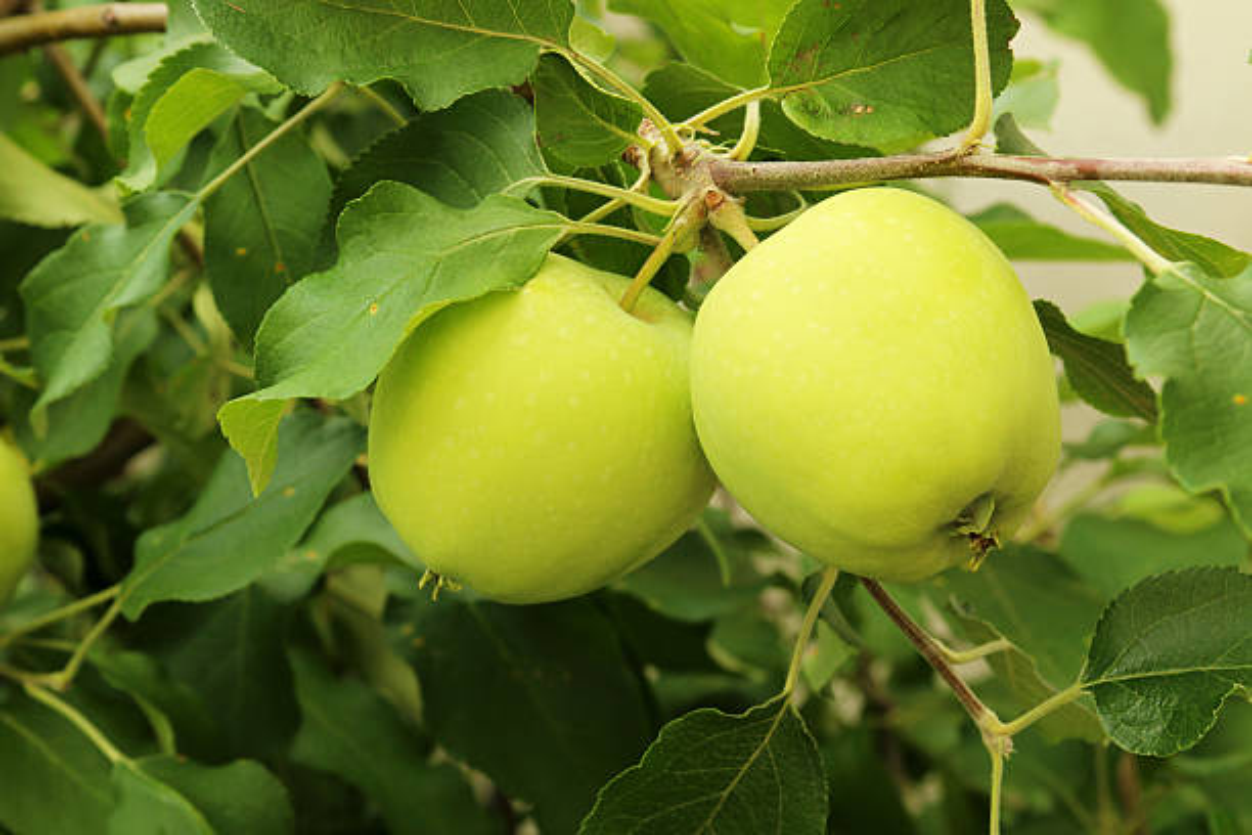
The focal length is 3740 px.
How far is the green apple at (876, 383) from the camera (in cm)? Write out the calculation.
Opposite edges: (873, 187), (873, 578)
Actual size ≈ 7.5 cm
Size in pixels = 578 − 187 = 391 px
Distance from the camera = focal length × actual size / size in pixels = 3740 × 7.5 / 391 = 71.7 cm
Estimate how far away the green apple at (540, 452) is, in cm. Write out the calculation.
Opposite edges: (551, 255), (549, 603)
Actual size ≈ 6.9 cm
Size in pixels = √((551 − 549)² + (603 − 255)²) = 348 px
Distance from the camera = focal length × actual size / size in pixels = 3740 × 6.9 / 348 = 74.2 cm
